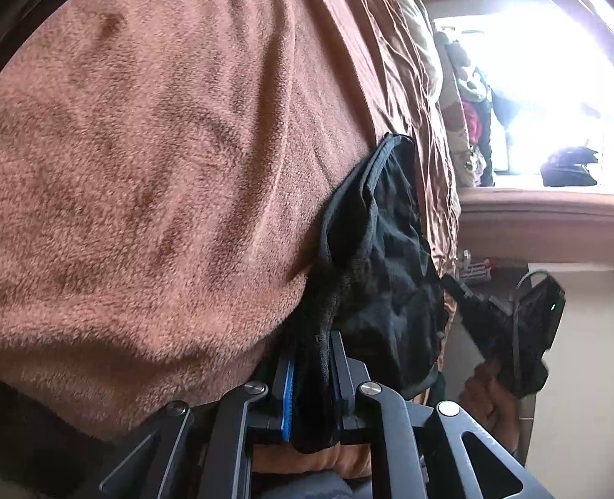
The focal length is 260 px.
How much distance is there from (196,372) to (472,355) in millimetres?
1939

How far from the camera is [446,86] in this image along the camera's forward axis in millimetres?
1152

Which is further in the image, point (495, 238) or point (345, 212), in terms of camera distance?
point (495, 238)

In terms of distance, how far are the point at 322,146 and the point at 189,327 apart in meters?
0.130

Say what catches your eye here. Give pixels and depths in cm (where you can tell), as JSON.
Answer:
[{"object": "pants", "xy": [382, 265]}, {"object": "brown blanket", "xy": [140, 190], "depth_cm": 6.1}, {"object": "bright window", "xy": [557, 86]}]

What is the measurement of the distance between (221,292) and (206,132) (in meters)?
0.058

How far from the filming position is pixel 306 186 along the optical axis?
0.137m

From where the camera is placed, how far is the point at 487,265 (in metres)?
1.643

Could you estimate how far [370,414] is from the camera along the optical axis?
65 mm

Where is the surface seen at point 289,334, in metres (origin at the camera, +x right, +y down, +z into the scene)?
(-0.008, 0.040, 0.115)

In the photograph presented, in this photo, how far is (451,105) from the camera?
1.243 meters

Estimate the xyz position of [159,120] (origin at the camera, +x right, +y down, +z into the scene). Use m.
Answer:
(-0.047, -0.043, 0.064)

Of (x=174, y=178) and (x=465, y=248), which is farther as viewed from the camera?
(x=465, y=248)

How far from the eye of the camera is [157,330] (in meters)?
0.060

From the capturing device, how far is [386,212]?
0.229 metres

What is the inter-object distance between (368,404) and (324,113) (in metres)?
0.169

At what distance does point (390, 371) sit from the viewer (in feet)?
0.595

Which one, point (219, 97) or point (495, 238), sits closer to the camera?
point (219, 97)
